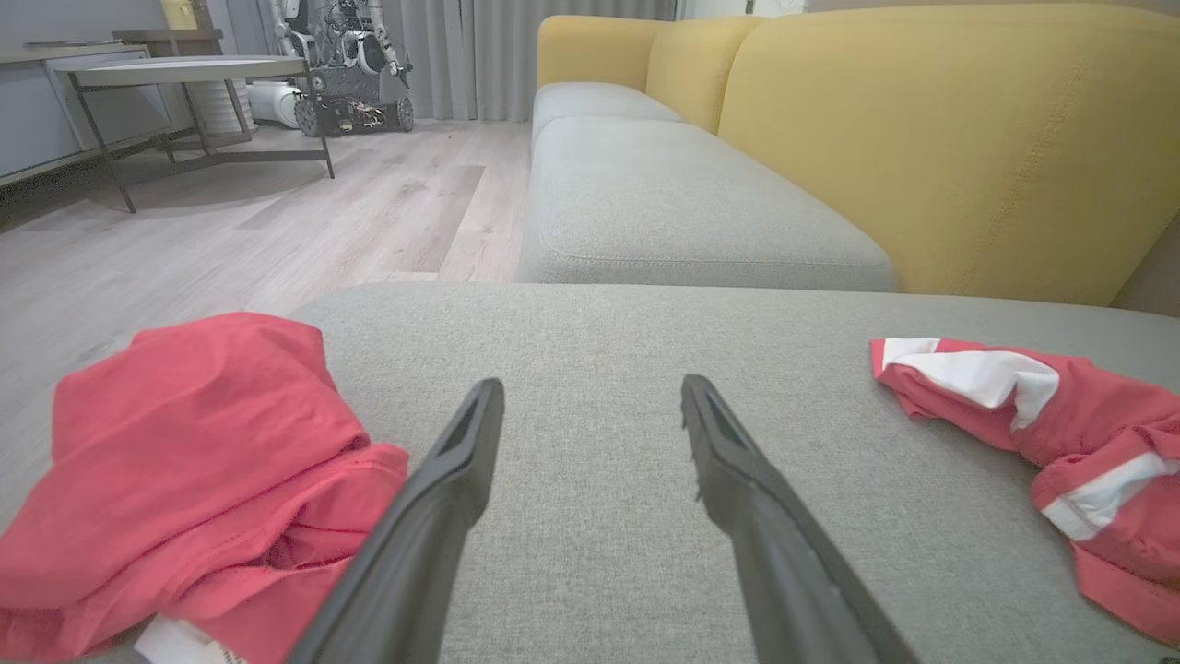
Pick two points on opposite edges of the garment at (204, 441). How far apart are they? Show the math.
True size ≈ 12.7 cm
Endpoints: (202, 630), (206, 319)
Size in the image = √((206 − 202)² + (630 − 319)²) = 311 px
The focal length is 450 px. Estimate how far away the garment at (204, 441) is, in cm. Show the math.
Distance = focal length × true size / size in the image = 450 × 12.7 / 311 = 18.4 cm
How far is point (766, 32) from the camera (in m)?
1.232
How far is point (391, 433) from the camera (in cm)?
27.1
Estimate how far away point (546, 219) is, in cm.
70.2
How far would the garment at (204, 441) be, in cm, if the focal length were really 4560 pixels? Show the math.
Distance = focal length × true size / size in the image = 4560 × 12.7 / 311 = 186.2 cm
